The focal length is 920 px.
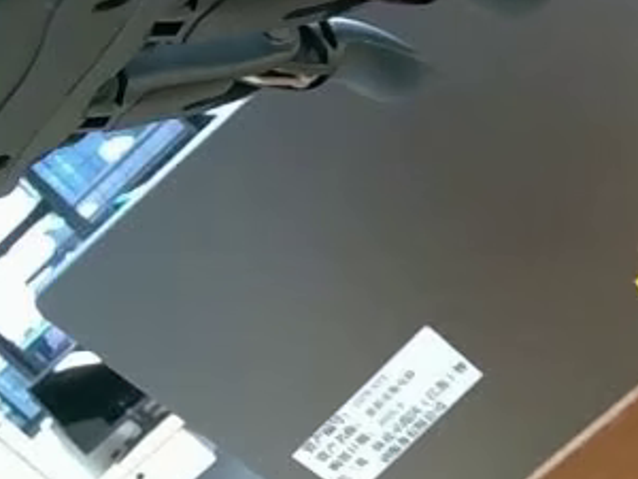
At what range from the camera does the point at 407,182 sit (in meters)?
0.284

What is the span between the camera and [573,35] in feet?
0.903

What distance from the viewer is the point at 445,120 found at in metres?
0.280

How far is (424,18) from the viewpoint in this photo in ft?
0.890

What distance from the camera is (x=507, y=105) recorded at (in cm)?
28.0

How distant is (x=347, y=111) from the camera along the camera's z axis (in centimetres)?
27.7

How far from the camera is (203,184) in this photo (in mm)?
279
